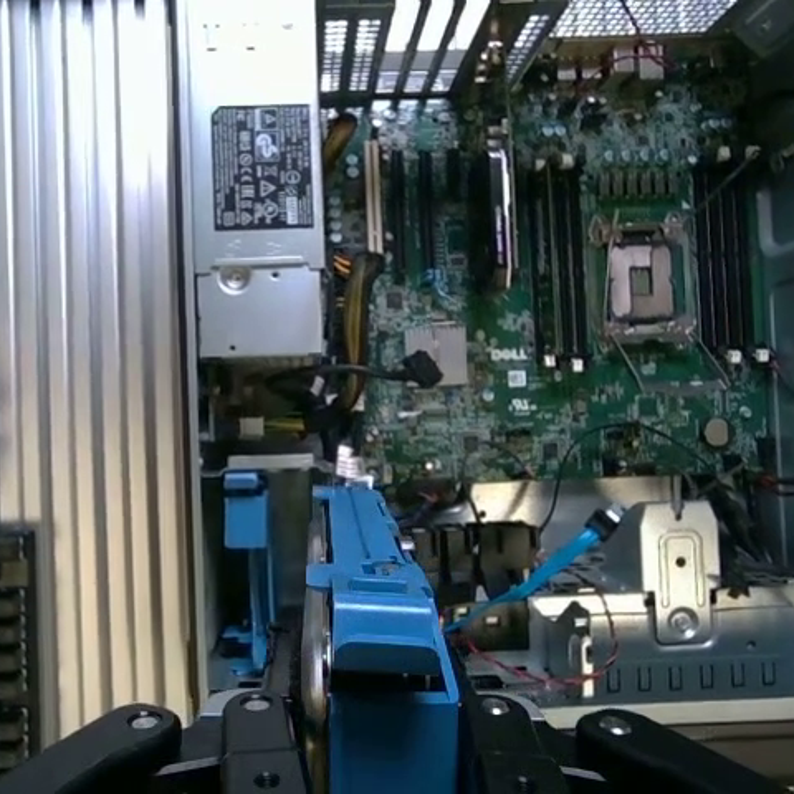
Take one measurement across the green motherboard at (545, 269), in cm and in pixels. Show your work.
Physical size: about 28.2 cm
Endpoints: (534, 89), (558, 467)
Size in pixels = sqrt((558 - 534)^2 + (467 - 89)^2) = 379 px
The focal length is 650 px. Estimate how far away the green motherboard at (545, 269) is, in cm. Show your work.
Distance = focal length * physical size / size in pixels = 650 * 28.2 / 379 = 48.4 cm
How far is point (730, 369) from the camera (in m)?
0.478
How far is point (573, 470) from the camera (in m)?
0.478
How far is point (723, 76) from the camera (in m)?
0.482
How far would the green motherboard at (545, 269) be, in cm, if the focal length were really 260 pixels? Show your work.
Distance = focal length * physical size / size in pixels = 260 * 28.2 / 379 = 19.3 cm
